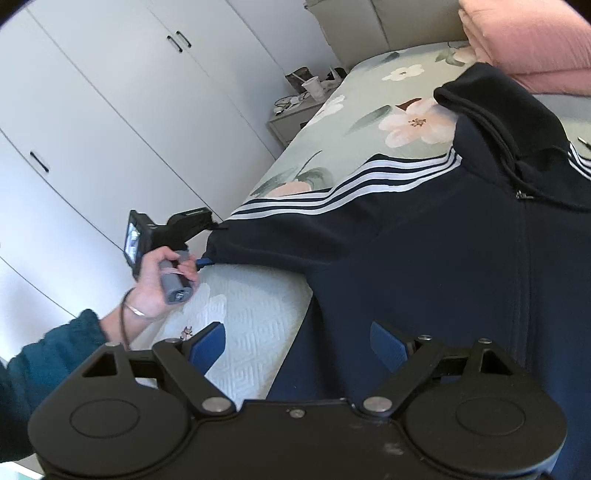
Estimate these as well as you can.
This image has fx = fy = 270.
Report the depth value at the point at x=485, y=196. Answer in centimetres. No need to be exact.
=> 28 cm
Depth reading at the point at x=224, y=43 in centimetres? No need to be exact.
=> 109 cm
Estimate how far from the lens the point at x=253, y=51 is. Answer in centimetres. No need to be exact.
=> 123 cm
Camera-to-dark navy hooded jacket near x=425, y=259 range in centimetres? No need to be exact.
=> 28 cm
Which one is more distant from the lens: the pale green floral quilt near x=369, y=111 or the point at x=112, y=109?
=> the point at x=112, y=109
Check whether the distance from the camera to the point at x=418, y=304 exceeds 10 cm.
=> yes
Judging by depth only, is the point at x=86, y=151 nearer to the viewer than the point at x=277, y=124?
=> yes
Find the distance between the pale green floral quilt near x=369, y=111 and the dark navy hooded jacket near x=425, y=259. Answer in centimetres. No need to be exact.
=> 49 cm
